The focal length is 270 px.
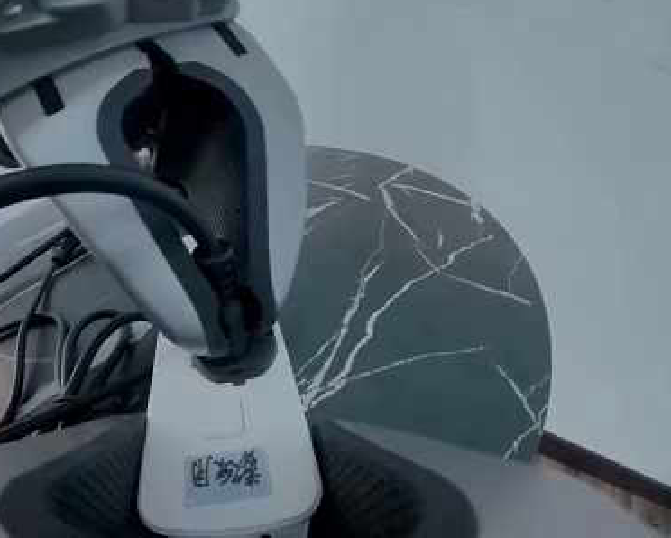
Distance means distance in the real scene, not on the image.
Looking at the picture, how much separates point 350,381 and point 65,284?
229 mm

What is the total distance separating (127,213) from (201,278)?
3.3cm

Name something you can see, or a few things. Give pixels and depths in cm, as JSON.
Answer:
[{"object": "white power strip", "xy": [220, 441], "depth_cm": 5.6}]

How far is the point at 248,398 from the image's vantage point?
0.221ft

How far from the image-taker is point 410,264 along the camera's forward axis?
0.702 feet

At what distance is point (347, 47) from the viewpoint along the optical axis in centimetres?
47.5

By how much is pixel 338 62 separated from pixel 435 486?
63.7cm

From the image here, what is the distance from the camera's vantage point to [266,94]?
0.10 metres

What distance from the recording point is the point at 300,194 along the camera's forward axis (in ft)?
0.36

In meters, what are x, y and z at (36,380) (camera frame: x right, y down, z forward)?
(-0.160, 0.064, 0.084)

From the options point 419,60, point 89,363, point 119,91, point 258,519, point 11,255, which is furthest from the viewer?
point 419,60

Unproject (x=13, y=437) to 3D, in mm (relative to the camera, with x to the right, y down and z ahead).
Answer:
(-123, 72, 47)

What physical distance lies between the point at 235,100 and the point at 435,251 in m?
0.19

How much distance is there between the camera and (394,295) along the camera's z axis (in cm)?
18.2

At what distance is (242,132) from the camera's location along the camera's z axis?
0.314 feet

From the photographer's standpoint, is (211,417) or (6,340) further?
(6,340)

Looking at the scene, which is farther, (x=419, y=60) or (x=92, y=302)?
(x=419, y=60)

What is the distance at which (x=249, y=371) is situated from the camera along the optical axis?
8.6cm
